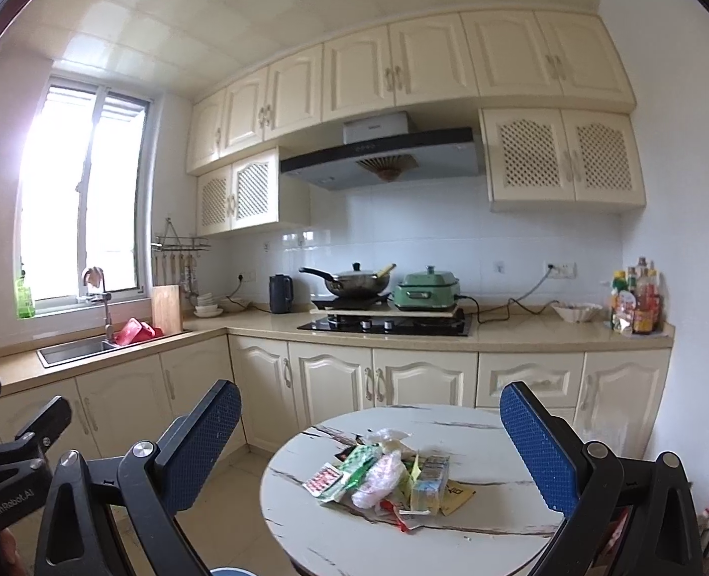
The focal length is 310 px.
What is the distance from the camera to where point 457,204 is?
159.8cm

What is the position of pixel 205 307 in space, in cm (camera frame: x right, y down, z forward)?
(-96.5, 12.5, 185.0)

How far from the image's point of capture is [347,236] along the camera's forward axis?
1878 millimetres

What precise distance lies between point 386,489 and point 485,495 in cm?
17.5

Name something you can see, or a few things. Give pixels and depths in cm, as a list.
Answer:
- round white marble-look table (372, 548): 32.2 cm
- green cooker (427, 292): 122.4 cm
- beige counter (522, 334): 109.7 cm
- wok (357, 284): 143.5 cm

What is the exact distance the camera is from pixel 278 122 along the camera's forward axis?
1.526 m

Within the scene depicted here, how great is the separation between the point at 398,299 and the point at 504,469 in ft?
2.931

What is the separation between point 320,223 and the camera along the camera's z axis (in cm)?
195.4

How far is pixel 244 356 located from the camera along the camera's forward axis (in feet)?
5.086

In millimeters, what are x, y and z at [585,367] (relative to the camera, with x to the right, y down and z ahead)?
(843, 290, 879)

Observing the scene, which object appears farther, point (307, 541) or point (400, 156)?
point (400, 156)

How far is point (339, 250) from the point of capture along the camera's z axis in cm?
190.5

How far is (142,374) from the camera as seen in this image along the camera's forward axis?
1075 mm

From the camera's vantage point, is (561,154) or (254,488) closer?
(561,154)

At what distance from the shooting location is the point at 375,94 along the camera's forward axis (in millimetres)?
1268

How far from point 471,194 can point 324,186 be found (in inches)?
33.44

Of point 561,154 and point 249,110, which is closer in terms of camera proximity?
point 561,154

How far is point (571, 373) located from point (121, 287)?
93.11 inches
